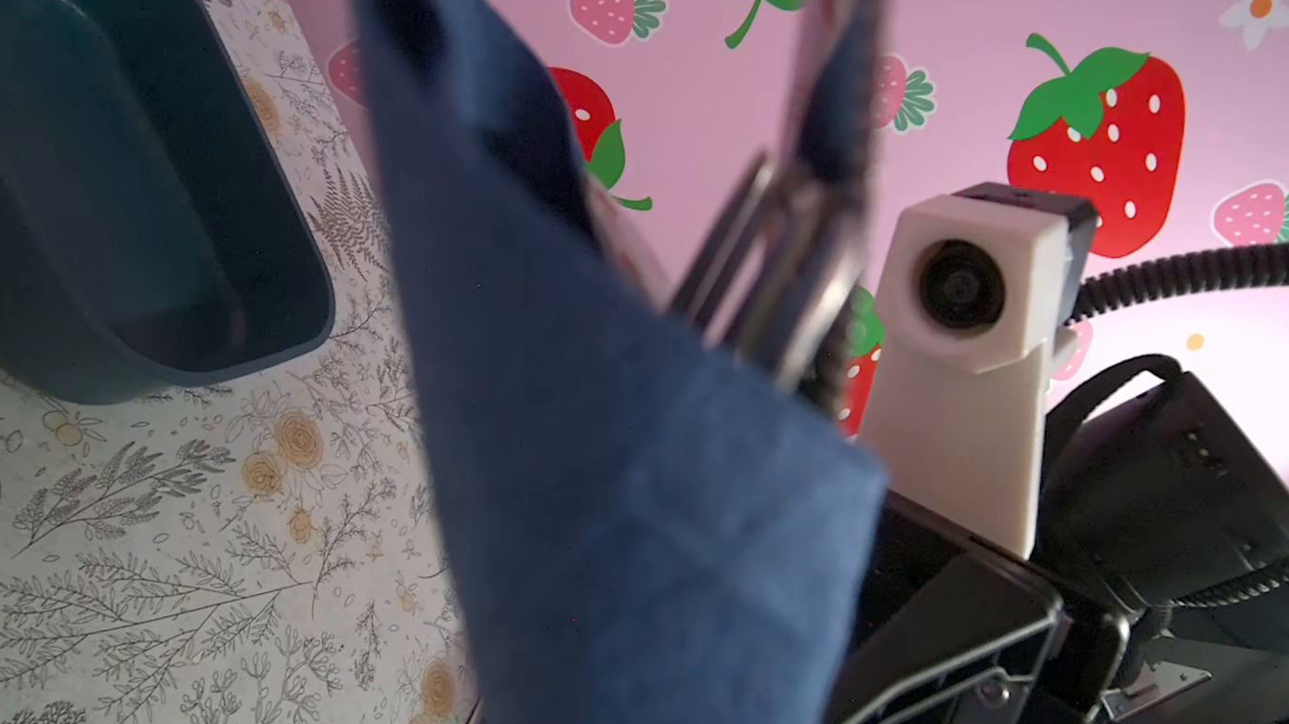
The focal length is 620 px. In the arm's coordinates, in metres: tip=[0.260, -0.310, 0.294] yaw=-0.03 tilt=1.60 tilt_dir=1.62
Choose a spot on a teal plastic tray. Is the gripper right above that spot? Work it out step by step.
Teal plastic tray: pixel (53, 109)
Spot straight below the gripper: below the picture
Error right in the picture ≈ -0.208 m
Error up in the picture ≈ 0.294 m
Picture right, in the arm's axes = (cos(yaw), sin(yaw)) = (cos(-0.03), sin(-0.03)) = (1.000, -0.030)
Picture up, in the arm's axes = (-sin(yaw), cos(yaw)) = (0.030, 1.000)
Move = error right × picture right + error up × picture up = -0.208 × (1.000, -0.030) + 0.294 × (0.030, 1.000) = (-0.199, 0.300) m
Goal = tip + move = (0.260, -0.310) + (-0.199, 0.300) = (0.061, -0.010) m
Distance to move = √((-0.199)² + 0.300²) = 0.360 m
Lined up (within 0.02 m)? 0.360 ≥ 0.02, so no
